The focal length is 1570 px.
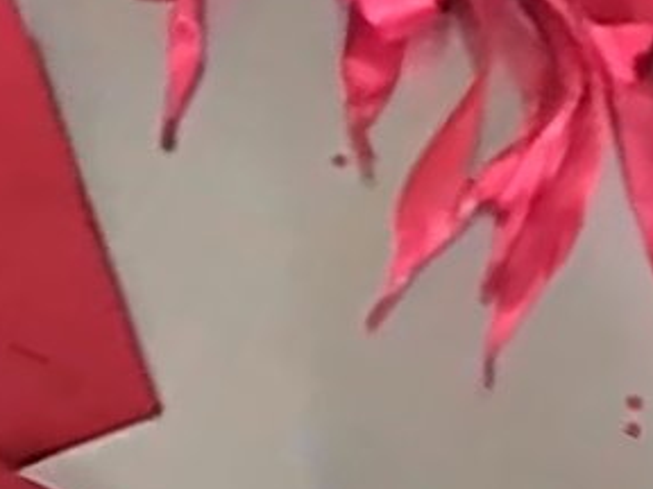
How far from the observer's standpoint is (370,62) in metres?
0.487

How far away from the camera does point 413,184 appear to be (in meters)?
0.480

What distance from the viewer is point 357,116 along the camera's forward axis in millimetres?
487

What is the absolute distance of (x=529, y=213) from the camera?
46.9 centimetres

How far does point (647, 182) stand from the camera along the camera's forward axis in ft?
1.549

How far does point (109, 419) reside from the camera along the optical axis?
18.09 inches

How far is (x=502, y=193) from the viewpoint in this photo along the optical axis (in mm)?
470

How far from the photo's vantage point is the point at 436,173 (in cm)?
47.8
